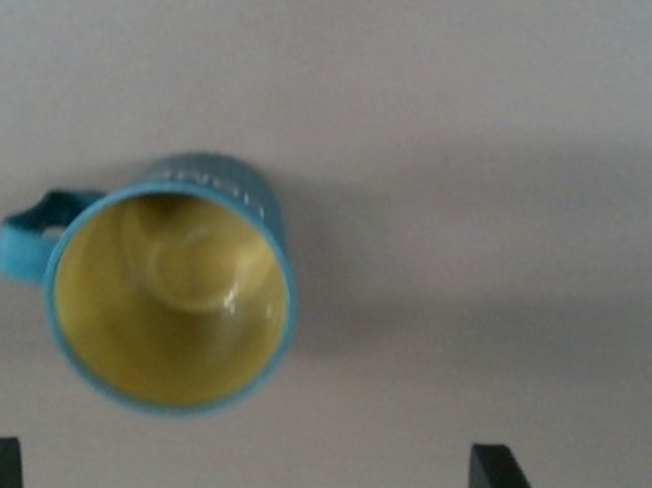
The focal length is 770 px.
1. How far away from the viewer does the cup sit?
34.8 cm.
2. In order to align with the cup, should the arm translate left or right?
Left.
